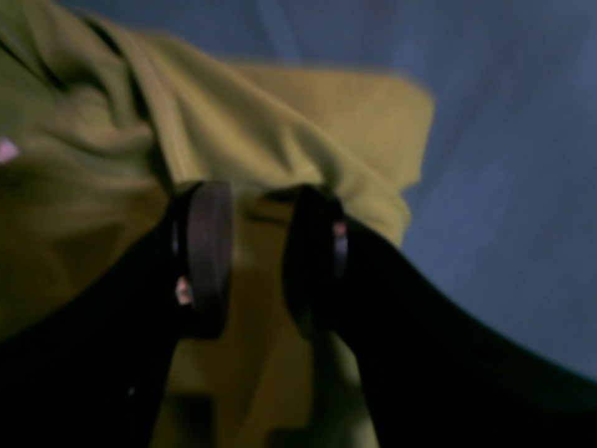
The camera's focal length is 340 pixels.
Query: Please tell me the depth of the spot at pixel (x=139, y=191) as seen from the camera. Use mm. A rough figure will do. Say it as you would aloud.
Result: one hundred thirty-three millimetres
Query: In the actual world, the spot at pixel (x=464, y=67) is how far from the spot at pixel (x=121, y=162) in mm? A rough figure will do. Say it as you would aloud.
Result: one hundred forty-seven millimetres
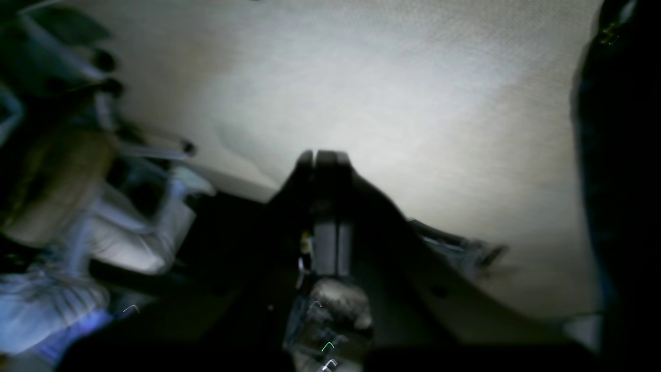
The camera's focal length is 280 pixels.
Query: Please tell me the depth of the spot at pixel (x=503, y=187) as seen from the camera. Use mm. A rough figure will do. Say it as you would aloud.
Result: one thousand sixty millimetres
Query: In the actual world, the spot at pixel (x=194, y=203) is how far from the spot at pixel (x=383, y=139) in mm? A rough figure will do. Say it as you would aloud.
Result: one thousand three hundred thirteen millimetres
